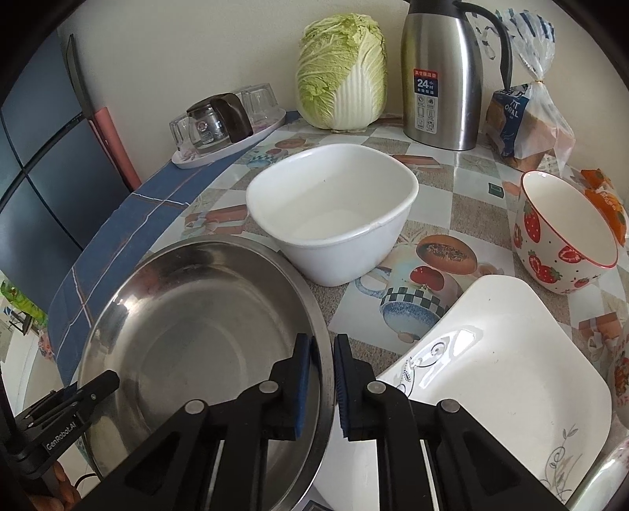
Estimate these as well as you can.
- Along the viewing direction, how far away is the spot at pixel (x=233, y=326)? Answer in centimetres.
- Approximately 16.8 cm
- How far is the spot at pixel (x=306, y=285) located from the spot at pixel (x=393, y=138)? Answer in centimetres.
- Approximately 30.4 cm
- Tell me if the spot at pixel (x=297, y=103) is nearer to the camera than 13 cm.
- No
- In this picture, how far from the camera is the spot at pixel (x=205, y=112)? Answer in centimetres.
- Approximately 32.7 cm
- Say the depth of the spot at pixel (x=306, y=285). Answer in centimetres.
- Approximately 14.2 cm
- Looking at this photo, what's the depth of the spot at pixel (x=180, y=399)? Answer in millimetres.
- Approximately 140 mm
